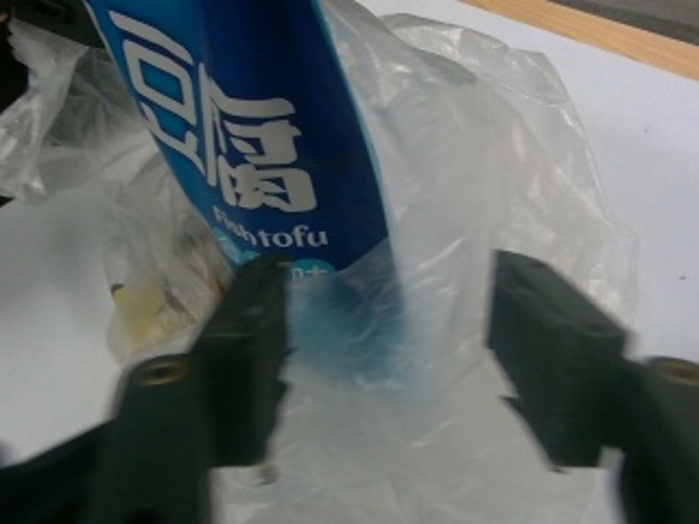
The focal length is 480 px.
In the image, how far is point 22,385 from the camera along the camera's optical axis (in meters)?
0.257

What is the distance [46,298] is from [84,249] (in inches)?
1.47

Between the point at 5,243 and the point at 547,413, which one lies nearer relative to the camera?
the point at 547,413

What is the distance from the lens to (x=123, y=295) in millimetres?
265

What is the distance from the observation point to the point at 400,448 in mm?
200

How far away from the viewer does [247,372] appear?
0.074m

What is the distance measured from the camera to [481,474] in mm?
188

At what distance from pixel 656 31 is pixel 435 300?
1.501m

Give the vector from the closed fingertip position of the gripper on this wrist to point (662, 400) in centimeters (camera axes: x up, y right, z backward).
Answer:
(-1.2, 3.3, 5.0)

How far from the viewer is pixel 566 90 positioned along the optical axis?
30.2 centimetres

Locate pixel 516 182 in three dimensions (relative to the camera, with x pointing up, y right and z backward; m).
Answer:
(0.042, 0.088, -0.250)

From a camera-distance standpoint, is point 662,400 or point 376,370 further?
point 376,370

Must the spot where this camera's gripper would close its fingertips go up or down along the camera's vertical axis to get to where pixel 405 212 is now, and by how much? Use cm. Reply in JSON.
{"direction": "up", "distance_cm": 3.1}

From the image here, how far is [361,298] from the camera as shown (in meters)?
0.232

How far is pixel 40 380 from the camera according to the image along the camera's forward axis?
25.7 cm

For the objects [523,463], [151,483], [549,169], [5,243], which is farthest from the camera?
[5,243]

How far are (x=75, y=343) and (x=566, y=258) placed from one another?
0.268 metres

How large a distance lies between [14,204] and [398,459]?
338mm

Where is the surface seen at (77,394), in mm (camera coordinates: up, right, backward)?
(-69, -143, -248)

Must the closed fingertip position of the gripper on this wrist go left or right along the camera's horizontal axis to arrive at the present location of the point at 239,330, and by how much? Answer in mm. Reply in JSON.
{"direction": "left", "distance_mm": 26}

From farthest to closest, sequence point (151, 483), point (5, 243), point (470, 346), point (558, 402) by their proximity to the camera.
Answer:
point (5, 243) → point (470, 346) → point (558, 402) → point (151, 483)

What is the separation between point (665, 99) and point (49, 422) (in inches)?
15.36

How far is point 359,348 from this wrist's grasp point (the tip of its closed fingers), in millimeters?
116

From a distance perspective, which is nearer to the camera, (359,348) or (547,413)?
(547,413)

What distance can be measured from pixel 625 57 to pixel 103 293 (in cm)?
36.4

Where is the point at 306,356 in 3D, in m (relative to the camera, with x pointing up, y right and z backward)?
(-0.045, -0.020, -0.226)

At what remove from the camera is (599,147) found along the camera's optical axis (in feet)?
0.889
